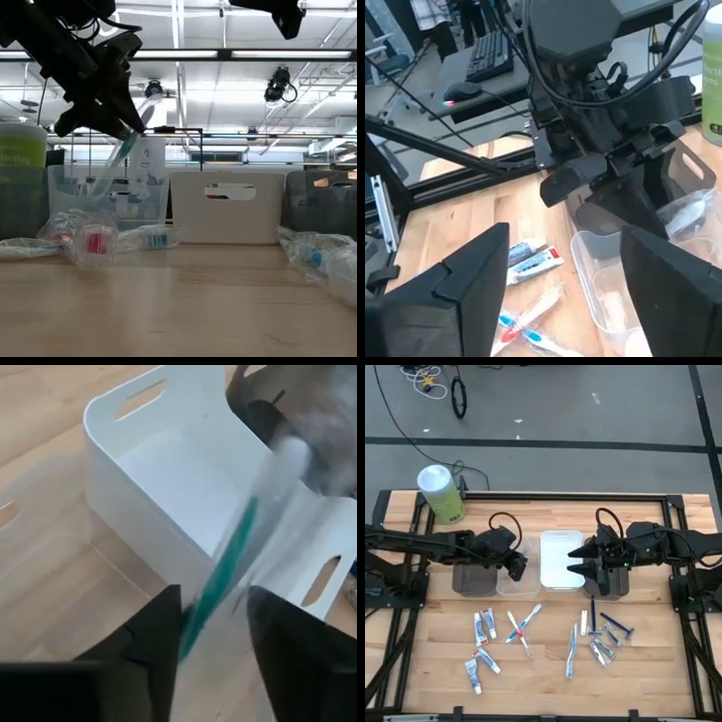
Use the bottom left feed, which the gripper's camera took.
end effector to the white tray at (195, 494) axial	18cm
